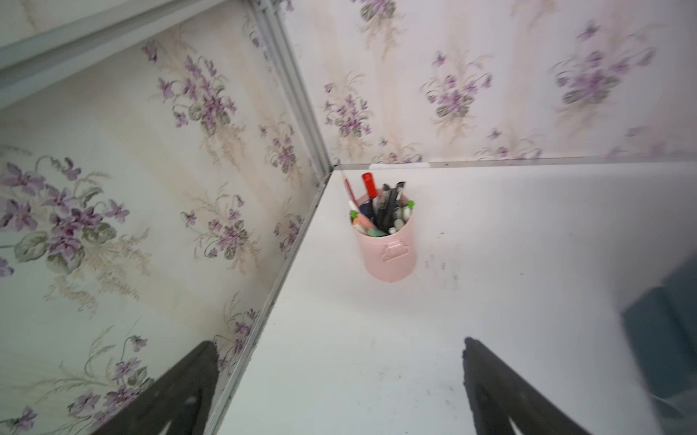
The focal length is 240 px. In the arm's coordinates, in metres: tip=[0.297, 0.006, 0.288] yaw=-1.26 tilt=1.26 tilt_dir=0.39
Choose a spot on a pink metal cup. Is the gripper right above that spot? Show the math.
Pink metal cup: pixel (388, 252)
Where the gripper would land: (400, 434)
Error right in the image ≈ 0.019 m (measured in the arm's xy plane; from this camera angle, the point appears left of the landing spot)
Error up in the image ≈ 0.182 m
Image right, in the arm's axes = (cos(yaw), sin(yaw)) = (cos(-1.26), sin(-1.26)) = (0.306, -0.952)
Image up, in the arm's axes = (-sin(yaw), cos(yaw)) = (0.952, 0.306)
Move = error right * image right + error up * image up = 0.019 * (0.306, -0.952) + 0.182 * (0.952, 0.306) = (0.179, 0.038) m
Target = tip + move = (0.297, 0.006) + (0.179, 0.038) = (0.476, 0.044) m
Distance to move = sqrt(0.179^2 + 0.038^2) = 0.183 m
Lined up (within 0.02 m)? 0.183 >= 0.02, so no
